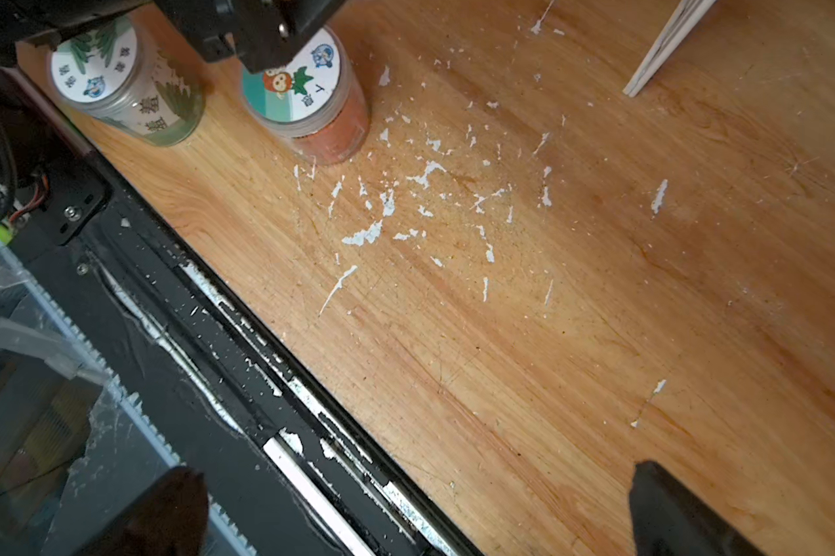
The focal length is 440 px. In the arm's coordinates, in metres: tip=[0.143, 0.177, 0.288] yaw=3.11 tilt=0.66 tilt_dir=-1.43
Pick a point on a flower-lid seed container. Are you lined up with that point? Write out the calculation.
Flower-lid seed container: at (118, 79)
Where the gripper would land if it went straight down: (459, 369)
Gap right in the picture ≈ -0.257 m
Gap up in the picture ≈ 0.206 m
Picture right, in the arm's axes = (cos(yaw), sin(yaw)) = (cos(3.11), sin(3.11)) = (-1.000, 0.032)
Picture up, in the arm's axes = (-sin(yaw), cos(yaw)) = (-0.032, -1.000)
Move = gap right · picture right + gap up · picture up = -0.257 · (-1.000, 0.032) + 0.206 · (-0.032, -1.000) = (0.250, -0.214) m
Target = tip + move = (0.143, 0.177) + (0.250, -0.214) = (0.393, -0.037) m
Length of the move = √(0.250² + (-0.214)²) = 0.329 m
Lined up (within 0.02 m)? 0.329 ≥ 0.02, so no
